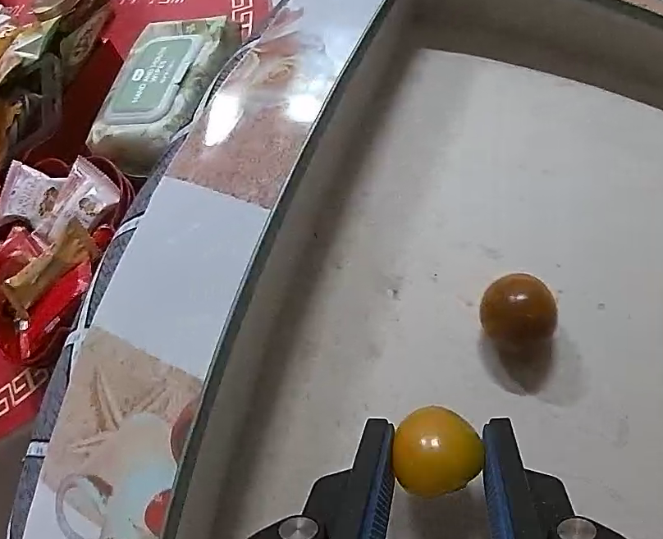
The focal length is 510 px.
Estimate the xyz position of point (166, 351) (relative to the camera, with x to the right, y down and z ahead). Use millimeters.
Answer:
(-57, 27, 166)

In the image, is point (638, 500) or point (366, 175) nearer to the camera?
point (638, 500)

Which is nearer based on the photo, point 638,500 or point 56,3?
point 638,500

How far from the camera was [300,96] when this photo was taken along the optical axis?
0.195 m

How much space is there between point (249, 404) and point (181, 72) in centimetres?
33.0

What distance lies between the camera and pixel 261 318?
0.502ft

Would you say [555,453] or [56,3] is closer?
[555,453]

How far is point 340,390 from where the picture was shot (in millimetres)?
148

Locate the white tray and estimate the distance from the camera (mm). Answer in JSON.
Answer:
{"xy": [598, 128], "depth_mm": 170}

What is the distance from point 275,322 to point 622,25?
175 mm

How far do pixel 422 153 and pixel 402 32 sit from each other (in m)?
0.060

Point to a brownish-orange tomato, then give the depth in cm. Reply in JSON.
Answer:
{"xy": [516, 306], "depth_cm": 13.0}

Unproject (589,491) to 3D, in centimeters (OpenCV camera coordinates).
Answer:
(7.4, 6.6, 12.4)

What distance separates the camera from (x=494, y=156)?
0.171m

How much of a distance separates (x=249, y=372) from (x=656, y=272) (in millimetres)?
139

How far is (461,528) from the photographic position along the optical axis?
0.127 metres

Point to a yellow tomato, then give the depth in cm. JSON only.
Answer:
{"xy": [436, 450], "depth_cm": 10.2}

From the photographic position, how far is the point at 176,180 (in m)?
0.190

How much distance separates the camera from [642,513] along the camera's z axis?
11.9 cm

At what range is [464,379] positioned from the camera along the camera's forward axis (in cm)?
14.3
